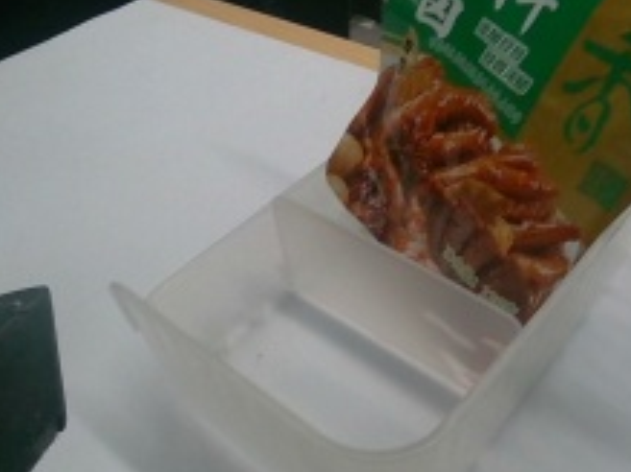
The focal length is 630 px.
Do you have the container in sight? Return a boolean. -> true
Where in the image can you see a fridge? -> I can't see the fridge here.
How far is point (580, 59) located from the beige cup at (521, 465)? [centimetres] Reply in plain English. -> I can't answer that: there isn't a beige cup in the photo.
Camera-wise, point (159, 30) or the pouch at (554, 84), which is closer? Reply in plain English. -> Point (159, 30) and the pouch at (554, 84) differ in depth, and the closer of them is the pouch at (554, 84).
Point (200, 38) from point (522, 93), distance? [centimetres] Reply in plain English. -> The actual distance between point (200, 38) and point (522, 93) is close to 39.7 centimetres.
